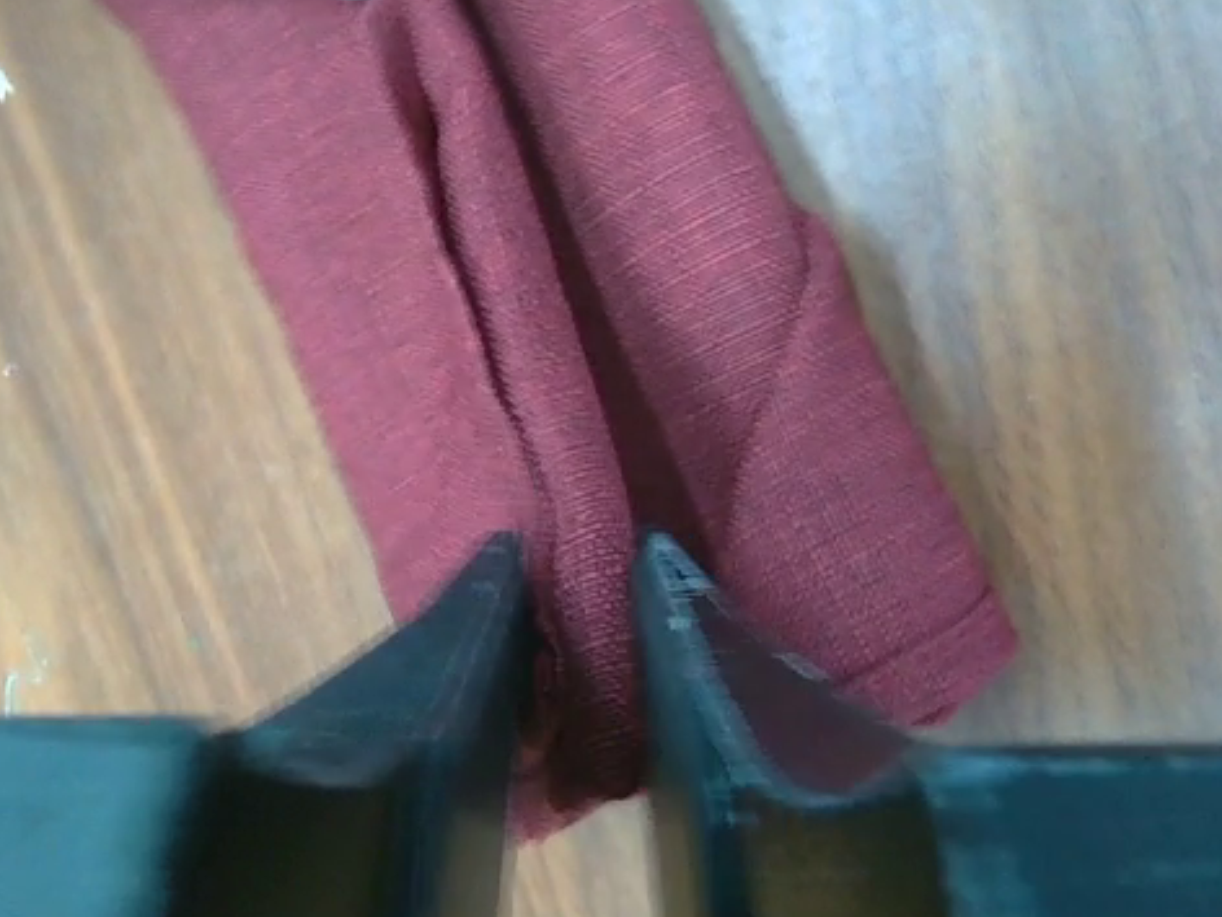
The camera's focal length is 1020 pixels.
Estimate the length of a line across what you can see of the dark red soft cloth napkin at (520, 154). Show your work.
Real span ~ 8.9 cm
Edges: (282, 319), (706, 26)
Span in the image = sqrt((706 - 282)**2 + (319 - 26)**2) = 515 px
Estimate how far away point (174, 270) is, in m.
0.220
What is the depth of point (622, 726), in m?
0.136
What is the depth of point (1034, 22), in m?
0.145
